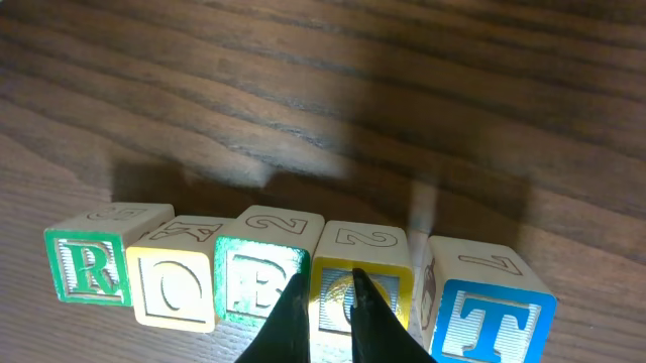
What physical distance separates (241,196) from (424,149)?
0.07m

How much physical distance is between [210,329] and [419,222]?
0.265ft

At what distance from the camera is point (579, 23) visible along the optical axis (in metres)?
0.10

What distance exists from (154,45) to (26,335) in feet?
0.53

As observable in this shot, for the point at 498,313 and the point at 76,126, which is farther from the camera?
the point at 76,126

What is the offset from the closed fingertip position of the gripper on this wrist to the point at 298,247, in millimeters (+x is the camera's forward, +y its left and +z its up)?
(1, 6, 15)

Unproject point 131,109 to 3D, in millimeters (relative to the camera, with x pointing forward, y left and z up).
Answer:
(127, 73, 28)

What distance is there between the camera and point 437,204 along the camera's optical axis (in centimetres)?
11.7

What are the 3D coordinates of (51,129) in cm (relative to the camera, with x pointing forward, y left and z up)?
(13.5, 11.1, 2.1)

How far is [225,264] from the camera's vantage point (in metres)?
0.10

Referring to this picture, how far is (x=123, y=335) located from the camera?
15.5 centimetres

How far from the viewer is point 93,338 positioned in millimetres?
158

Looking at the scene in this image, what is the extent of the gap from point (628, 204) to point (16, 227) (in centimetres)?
24.5

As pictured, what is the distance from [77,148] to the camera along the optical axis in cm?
13.5

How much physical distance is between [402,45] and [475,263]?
7.3cm

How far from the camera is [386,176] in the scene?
0.12 m

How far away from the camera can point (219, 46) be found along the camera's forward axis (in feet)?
0.38

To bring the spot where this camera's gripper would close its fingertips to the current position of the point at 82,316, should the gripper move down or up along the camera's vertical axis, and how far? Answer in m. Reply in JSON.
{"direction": "down", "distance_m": 0.031}

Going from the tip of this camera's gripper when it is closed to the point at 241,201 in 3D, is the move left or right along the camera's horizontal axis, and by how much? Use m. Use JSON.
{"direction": "left", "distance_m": 0.030}

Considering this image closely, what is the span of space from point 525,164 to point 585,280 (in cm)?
4.8

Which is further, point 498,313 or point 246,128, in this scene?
point 246,128

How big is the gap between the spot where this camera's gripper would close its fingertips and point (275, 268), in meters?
0.02

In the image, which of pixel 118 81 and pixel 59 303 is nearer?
pixel 118 81

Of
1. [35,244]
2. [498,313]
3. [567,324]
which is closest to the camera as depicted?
[498,313]

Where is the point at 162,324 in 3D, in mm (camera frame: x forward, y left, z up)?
(110, 53, -49)

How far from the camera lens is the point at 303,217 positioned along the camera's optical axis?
0.391 feet

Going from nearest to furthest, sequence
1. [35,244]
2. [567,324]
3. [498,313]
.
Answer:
[498,313] → [567,324] → [35,244]
